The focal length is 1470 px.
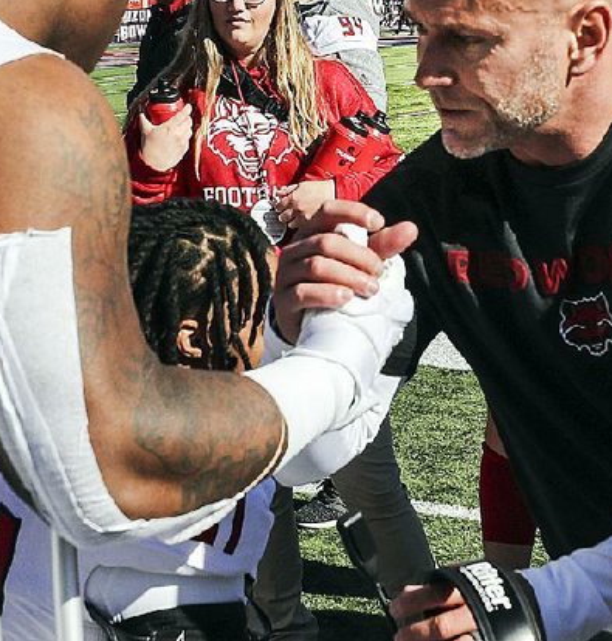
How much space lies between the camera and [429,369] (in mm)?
7357

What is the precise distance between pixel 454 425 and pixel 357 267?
4.55 metres

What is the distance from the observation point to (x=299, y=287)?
6.40ft

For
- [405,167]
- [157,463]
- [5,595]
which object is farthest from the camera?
[405,167]

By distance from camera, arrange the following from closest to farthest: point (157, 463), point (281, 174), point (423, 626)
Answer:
point (157, 463) < point (423, 626) < point (281, 174)

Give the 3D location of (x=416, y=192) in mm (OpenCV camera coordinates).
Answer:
(196, -228, 2633)

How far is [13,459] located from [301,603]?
2.97 meters

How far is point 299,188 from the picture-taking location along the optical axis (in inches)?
164

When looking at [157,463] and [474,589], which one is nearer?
[157,463]

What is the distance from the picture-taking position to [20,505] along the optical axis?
2.26 m

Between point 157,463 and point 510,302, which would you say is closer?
point 157,463

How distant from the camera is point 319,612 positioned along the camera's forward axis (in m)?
4.62

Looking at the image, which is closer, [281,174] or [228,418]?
[228,418]

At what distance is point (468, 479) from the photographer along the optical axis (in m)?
5.79

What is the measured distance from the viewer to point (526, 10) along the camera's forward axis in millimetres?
2328

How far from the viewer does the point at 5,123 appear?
141 centimetres

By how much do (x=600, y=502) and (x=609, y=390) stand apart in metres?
0.22

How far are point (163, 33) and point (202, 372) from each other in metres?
5.99

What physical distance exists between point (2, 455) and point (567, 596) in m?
0.92

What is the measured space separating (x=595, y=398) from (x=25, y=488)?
1.22 m

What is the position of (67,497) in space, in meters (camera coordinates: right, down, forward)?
(-0.25, 0.18, 1.51)

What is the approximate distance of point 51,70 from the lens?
1469 mm

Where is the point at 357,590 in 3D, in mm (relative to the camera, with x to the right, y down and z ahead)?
(168, 887, 4780)
